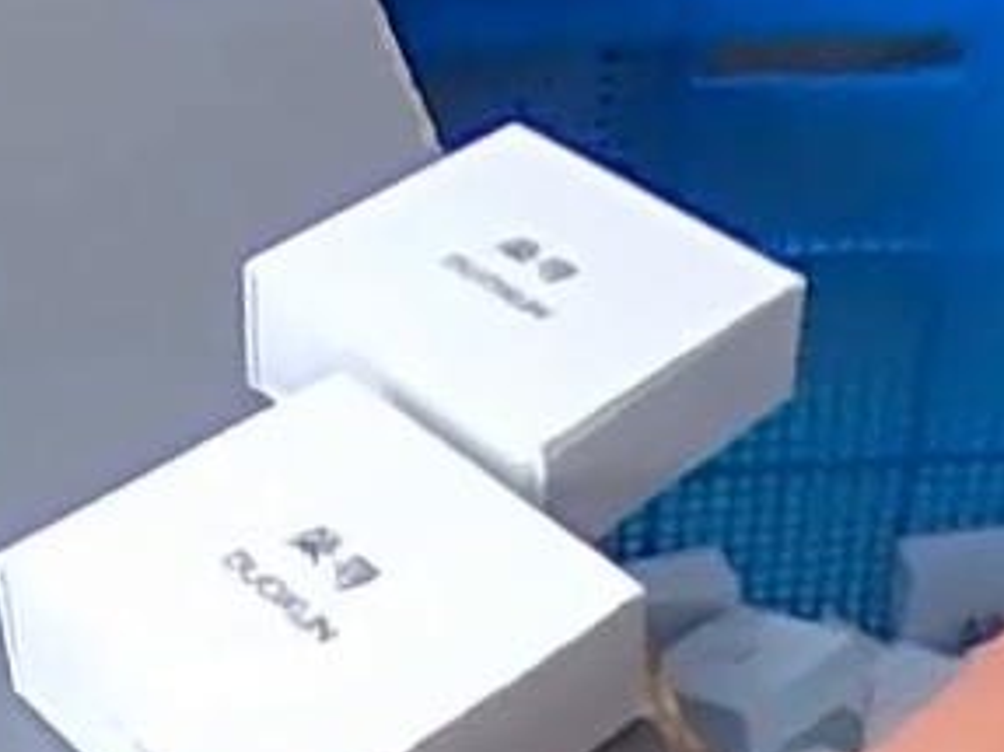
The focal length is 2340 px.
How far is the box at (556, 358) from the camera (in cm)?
53.9
